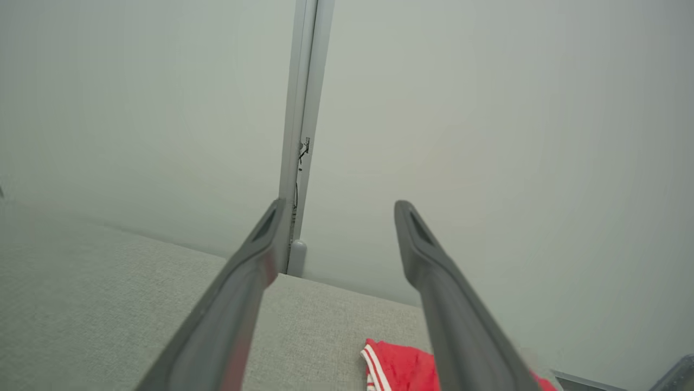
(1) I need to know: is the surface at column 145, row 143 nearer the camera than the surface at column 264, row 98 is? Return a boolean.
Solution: false
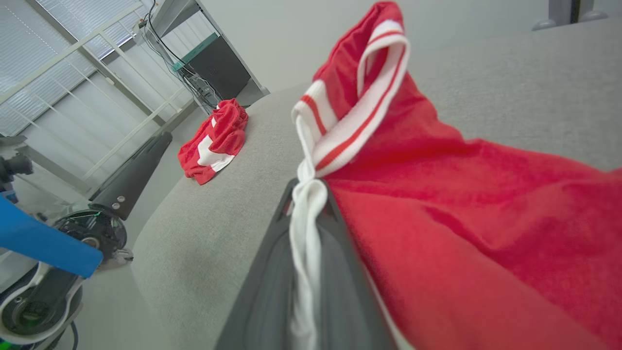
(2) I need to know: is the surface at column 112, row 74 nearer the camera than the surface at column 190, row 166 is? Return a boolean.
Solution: false
